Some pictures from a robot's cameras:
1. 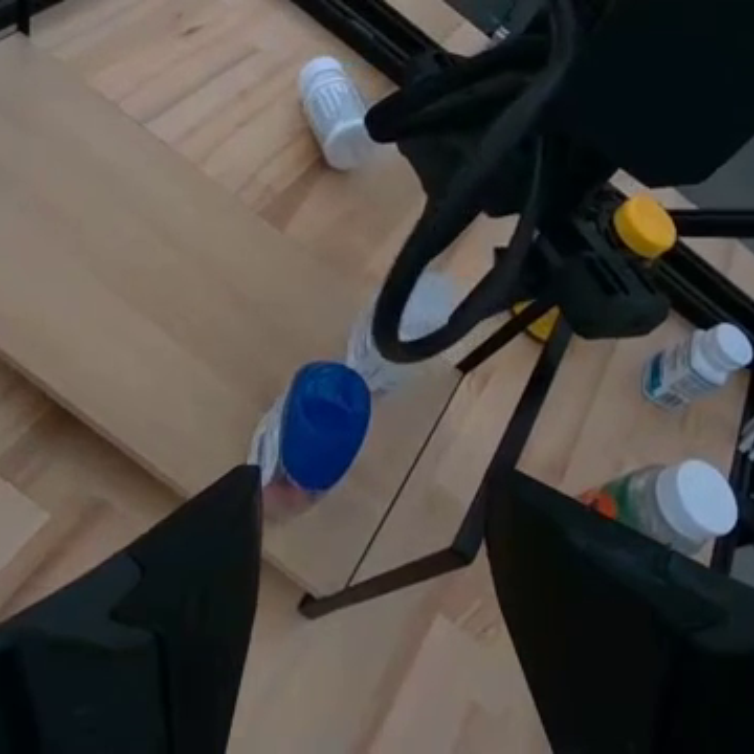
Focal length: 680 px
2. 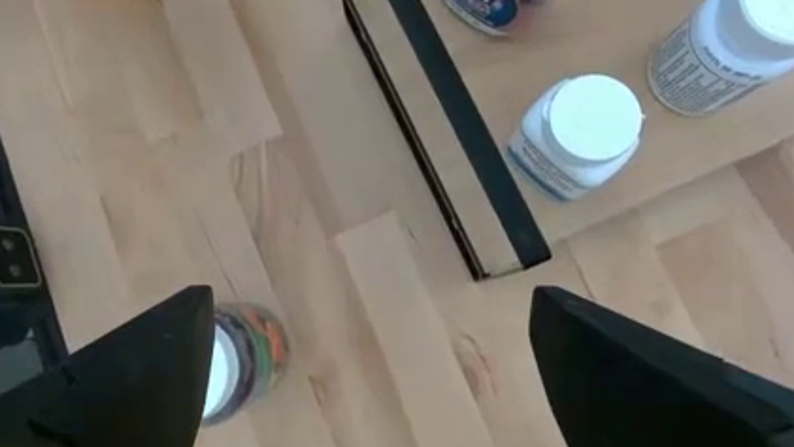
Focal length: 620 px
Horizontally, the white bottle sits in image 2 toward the right.
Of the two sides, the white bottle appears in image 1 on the right.
